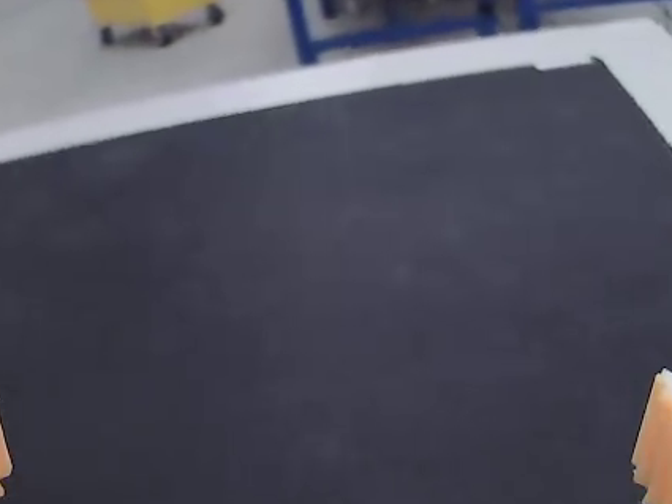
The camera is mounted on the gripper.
Question: Find the distance between the spot at pixel (179, 449) and the camera. Use cm.
Answer: 48.8

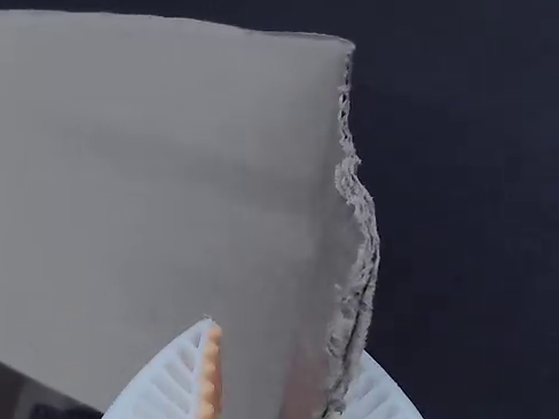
Question: Find the distance between the spot at pixel (247, 338) and the camera. Use cm.
Answer: 17.8

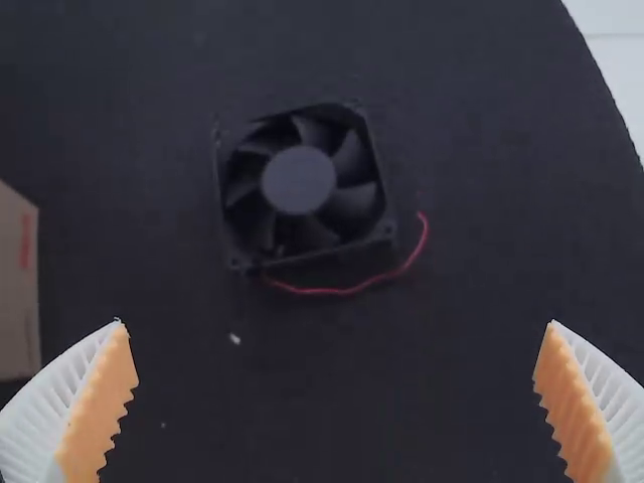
Question: Find the distance between the spot at pixel (349, 444) and the camera. Use cm.
Answer: 29.0

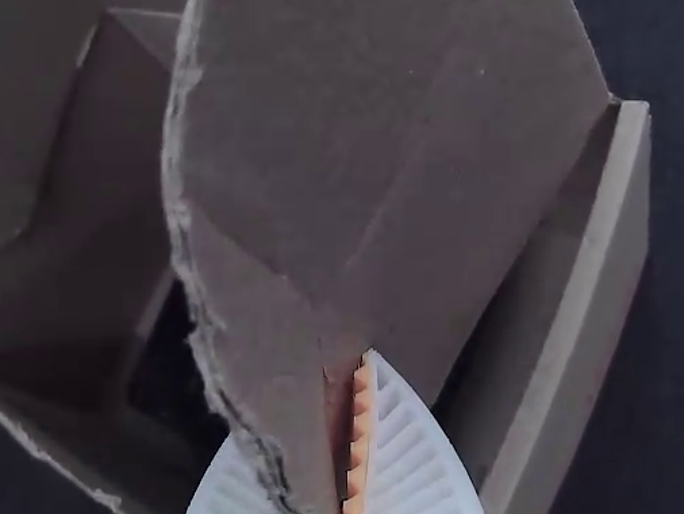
Question: Find the distance between the spot at pixel (14, 361) and the camera. Use cm.
Answer: 23.0

